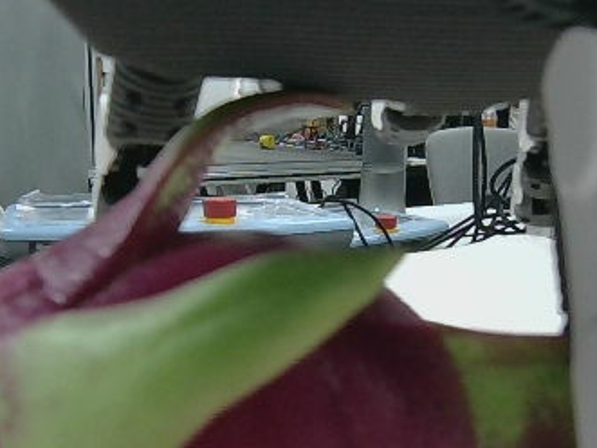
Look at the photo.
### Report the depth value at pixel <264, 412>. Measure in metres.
0.085

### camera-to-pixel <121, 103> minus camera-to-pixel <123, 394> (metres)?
0.069

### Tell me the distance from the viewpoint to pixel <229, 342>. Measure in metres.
0.080

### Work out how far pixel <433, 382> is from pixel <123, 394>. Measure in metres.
0.035

